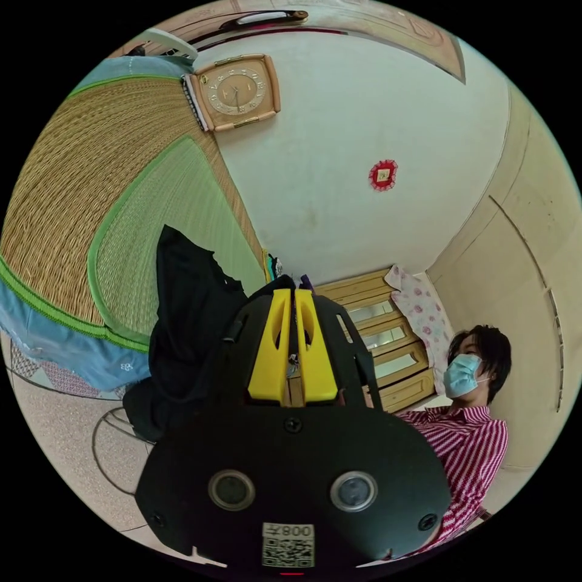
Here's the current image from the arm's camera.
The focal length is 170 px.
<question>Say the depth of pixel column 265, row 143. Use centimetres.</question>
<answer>around 77.6 centimetres</answer>
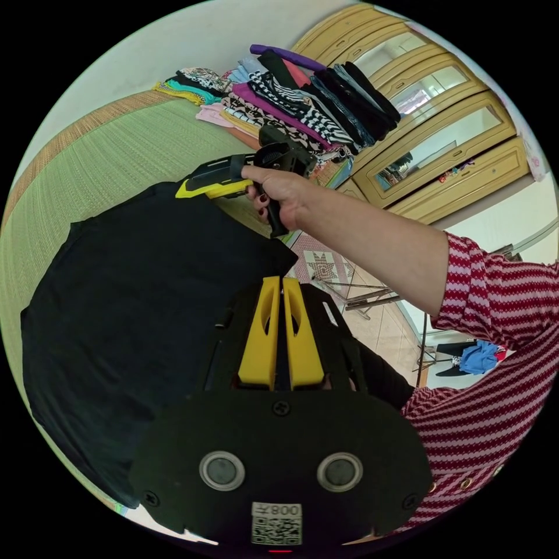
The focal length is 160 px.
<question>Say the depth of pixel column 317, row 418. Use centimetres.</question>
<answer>around 4.3 centimetres</answer>
